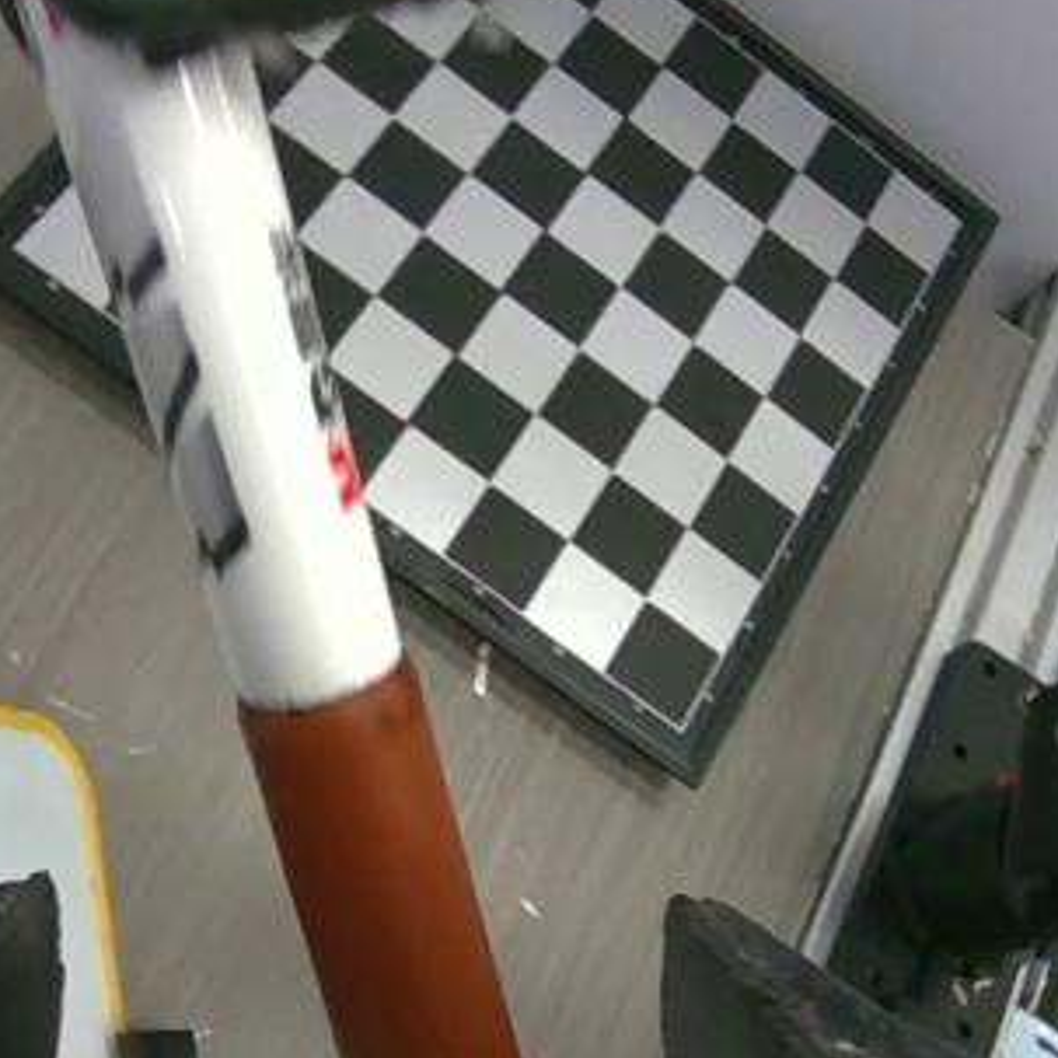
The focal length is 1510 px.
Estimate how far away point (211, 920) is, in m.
0.49
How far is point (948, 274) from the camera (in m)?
0.64
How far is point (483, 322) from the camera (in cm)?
56.0
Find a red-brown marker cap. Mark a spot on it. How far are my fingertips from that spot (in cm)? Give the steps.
Where the fingertips would meet: pixel (354, 921), depth ~ 14.9 cm
Red-brown marker cap: pixel (343, 755), depth ~ 8.5 cm
Forward = object depth - fingertip depth = 8.5 - 14.9 = -6.4 cm
Right of the fingertips ~ 0.0 cm
Down from the fingertips ~ -1.7 cm
Distance = sqrt(forward**2 + right**2 + down**2) = sqrt((-6.4)**2 + 0.0**2 + (-1.7)**2) = 6.6 cm
